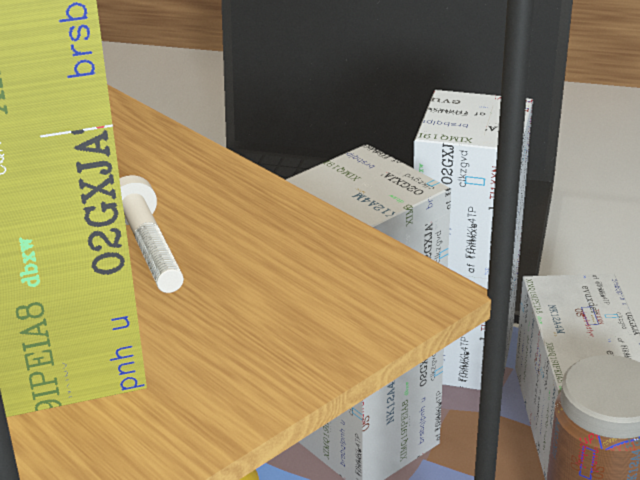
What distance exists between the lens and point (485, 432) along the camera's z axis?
54.7cm

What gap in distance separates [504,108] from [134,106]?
0.913 ft

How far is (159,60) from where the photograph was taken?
4.340 feet

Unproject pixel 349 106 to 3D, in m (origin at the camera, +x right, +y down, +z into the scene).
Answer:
(0.027, -0.121, 1.072)

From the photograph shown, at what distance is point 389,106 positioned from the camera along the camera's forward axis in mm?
1062

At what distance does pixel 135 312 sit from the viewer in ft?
1.447

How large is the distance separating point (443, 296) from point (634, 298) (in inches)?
18.08

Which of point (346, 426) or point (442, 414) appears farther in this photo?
point (442, 414)

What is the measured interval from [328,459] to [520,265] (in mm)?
265

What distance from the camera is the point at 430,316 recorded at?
0.498 meters

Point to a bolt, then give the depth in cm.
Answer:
(149, 232), 52.6 cm

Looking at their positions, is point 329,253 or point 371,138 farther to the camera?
point 371,138

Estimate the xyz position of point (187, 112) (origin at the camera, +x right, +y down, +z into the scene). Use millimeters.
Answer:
(-136, -131, 1213)

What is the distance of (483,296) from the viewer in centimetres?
50.9

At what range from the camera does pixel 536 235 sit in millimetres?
983

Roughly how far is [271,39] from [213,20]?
0.278 metres

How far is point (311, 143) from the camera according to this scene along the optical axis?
3.601 ft

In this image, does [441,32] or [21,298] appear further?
[441,32]
